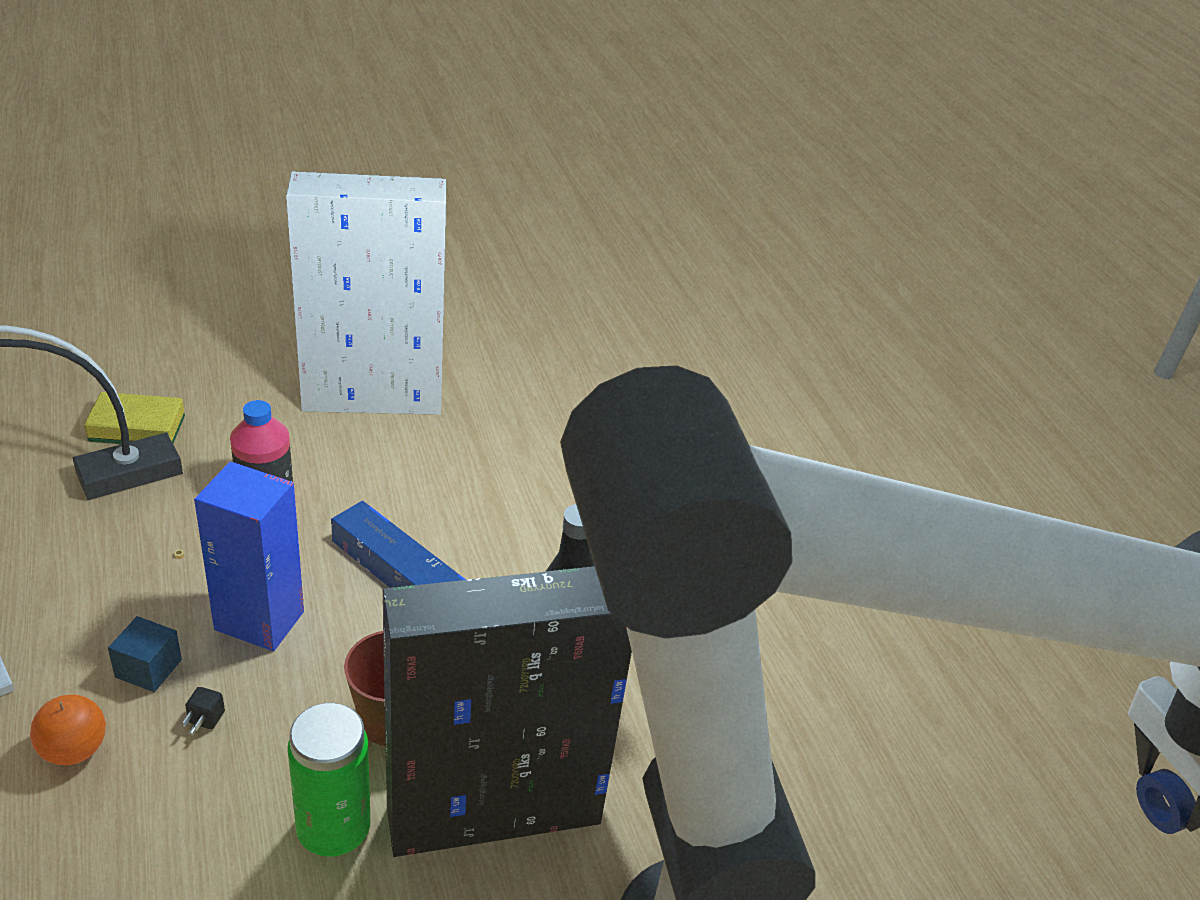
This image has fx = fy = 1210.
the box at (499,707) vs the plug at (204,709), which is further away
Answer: It would be the plug.
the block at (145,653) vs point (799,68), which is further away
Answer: It would be point (799,68).
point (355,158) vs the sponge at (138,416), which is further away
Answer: It would be point (355,158).
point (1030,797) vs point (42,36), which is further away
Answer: It would be point (42,36).
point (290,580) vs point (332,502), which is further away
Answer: It would be point (332,502).
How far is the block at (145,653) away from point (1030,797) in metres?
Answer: Looks like 0.89 metres.
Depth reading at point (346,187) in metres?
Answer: I'd say 1.39 metres.
